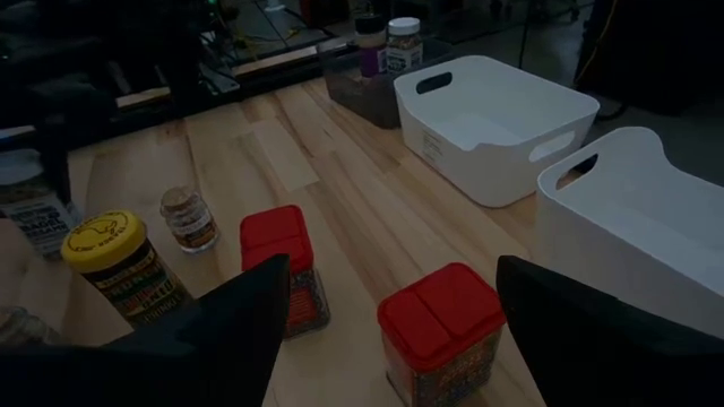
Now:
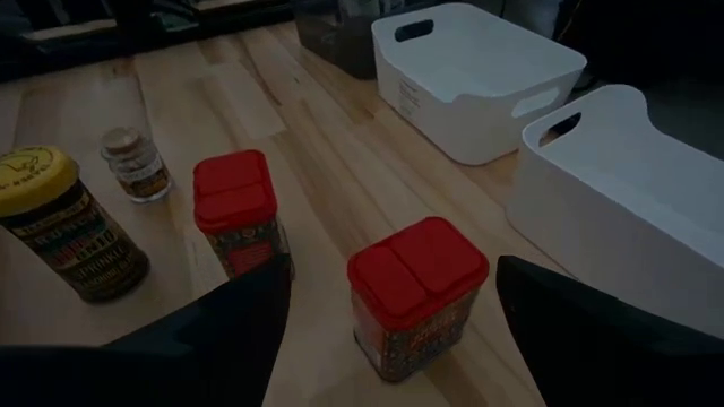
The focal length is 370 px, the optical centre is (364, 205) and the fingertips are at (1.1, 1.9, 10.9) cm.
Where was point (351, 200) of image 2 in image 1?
[381, 247]
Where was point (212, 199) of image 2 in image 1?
[256, 252]
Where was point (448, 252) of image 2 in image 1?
[469, 296]
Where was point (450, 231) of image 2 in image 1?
[471, 275]
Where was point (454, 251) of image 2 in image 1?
[475, 295]
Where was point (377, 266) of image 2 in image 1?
[404, 310]
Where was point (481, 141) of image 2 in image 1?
[502, 185]
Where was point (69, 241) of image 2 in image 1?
[137, 291]
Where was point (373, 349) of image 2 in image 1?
[405, 391]
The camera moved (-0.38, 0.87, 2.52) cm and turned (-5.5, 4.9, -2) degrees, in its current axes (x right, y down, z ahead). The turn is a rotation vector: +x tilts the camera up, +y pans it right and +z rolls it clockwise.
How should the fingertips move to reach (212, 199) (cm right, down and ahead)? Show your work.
Match in image 1: (256, 252)
Lens distortion: small
Without the rotation = (256, 252) rotated by (5.5, -4.9, 2) degrees = (221, 213)
Parallax in y = 213 − 199 = 14 px
Pixels from centre = 213 − 205 = 8 px
Depth = (focal length × move down − pixels from centre × move ahead) ÷ parallax = (370 × 0.87 − 8 × 2.52) ÷ 14 = (321.9 − 20.16) ÷ 14 = 301.74 ÷ 14 = 21.6 cm
Right of the camera = (x − centre x) × depth ÷ focal length = (212 − 364) × 21.6 ÷ 370 = -8.9 cm
Down from the camera = (y − centre y) × depth ÷ focal length = (199 − 205) × 21.6 ÷ 370 = -0.4 cm
From the fingertips = (right, down, depth) − fingertips = (-8.9, -0.4, 21.6) − (1.1, 1.9, 10.9) = (-10.0, -2.3, 10.7) cm
Is that point where the fingertips would close? no
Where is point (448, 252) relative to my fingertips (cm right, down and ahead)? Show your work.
Match in image 1: (469, 296)
Lens distortion: small
Without the rotation = (469, 296) rotated by (5.5, -4.9, 2) degrees = (431, 261)
Parallax in x = 431 − 448 = -17 px
Pixels from centre = 431 − 364 = 67 px
Depth = (focal length × move right − pixels from centre × move ahead) ÷ parallax = (370 × (-0.38) − 67 × 2.52) ÷ (-17) = (-140.6 − 168.84) ÷ (-17) = -309.44 ÷ (-17) = 18.2 cm
Right of the camera = (x − centre x) × depth ÷ focal length = (448 − 364) × 18.2 ÷ 370 = 4.1 cm
Down from the camera = (y − centre y) × depth ÷ focal length = (252 − 205) × 18.2 ÷ 370 = 2.3 cm
From the fingertips = (right, down, depth) − fingertips = (4.1, 2.3, 18.2) − (1.1, 1.9, 10.9) = (3.0, 0.4, 7.3) cm
Is that point where the fingertips would close? no
